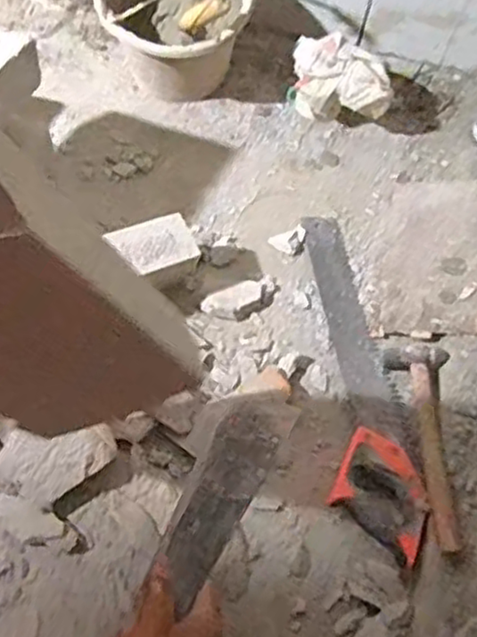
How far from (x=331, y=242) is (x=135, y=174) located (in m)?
0.355

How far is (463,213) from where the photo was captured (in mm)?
1152

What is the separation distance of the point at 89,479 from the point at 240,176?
60.2 cm

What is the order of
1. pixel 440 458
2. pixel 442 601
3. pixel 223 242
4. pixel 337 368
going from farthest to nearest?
pixel 223 242, pixel 337 368, pixel 440 458, pixel 442 601

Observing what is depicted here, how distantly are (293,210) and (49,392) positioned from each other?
20.47 inches

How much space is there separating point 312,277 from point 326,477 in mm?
336

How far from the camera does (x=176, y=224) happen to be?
993mm

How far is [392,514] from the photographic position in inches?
34.76

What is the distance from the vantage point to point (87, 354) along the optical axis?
3.077ft

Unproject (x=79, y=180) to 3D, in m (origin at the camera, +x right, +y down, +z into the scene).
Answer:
(-0.274, -0.237, 1.163)

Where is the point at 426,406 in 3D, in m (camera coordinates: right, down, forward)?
(0.251, 0.116, 0.977)

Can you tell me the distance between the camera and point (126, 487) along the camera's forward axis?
0.889 meters

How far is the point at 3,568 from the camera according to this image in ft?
2.671

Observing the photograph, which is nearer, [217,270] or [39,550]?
[39,550]

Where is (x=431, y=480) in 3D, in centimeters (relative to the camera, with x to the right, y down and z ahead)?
(23.7, 20.0, 90.9)

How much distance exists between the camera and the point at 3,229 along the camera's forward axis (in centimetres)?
41.9

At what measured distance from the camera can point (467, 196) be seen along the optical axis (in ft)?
3.860

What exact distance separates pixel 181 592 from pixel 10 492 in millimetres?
416

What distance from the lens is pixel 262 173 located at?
1228 mm

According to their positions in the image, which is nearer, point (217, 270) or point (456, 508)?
point (456, 508)

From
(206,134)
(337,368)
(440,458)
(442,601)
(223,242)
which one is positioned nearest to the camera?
(442,601)

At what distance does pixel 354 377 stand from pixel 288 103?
0.575 meters
